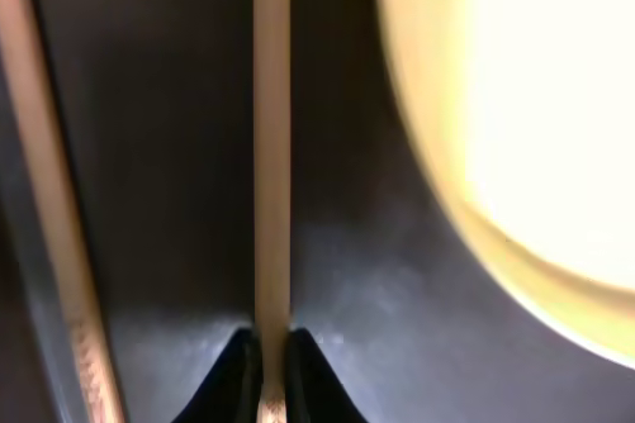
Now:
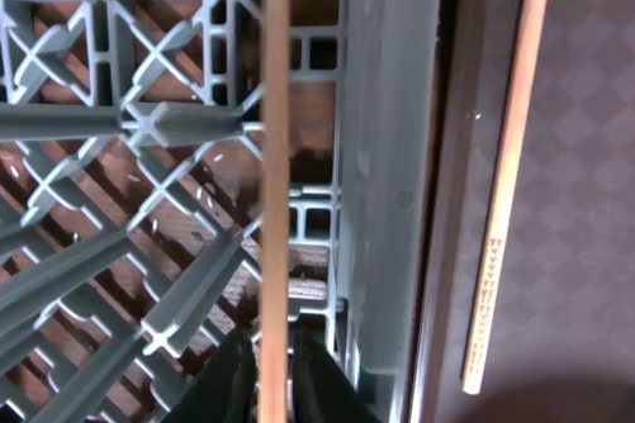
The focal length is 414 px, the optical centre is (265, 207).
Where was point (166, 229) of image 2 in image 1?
out of view
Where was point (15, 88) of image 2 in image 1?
out of view
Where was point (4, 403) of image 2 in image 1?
out of view
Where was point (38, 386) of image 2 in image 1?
out of view
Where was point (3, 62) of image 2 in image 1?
out of view
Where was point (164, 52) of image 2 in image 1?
out of view
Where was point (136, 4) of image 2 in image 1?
out of view
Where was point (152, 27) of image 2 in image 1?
out of view
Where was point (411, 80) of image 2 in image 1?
moved
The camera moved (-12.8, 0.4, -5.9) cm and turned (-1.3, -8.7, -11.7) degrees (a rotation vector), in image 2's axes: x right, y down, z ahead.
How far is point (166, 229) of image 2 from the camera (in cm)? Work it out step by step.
In image 1: out of view, so can't triangulate
Depth ≈ 18.9 cm
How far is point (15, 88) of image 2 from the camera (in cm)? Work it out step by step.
In image 1: out of view, so can't triangulate
Depth ≈ 17.8 cm
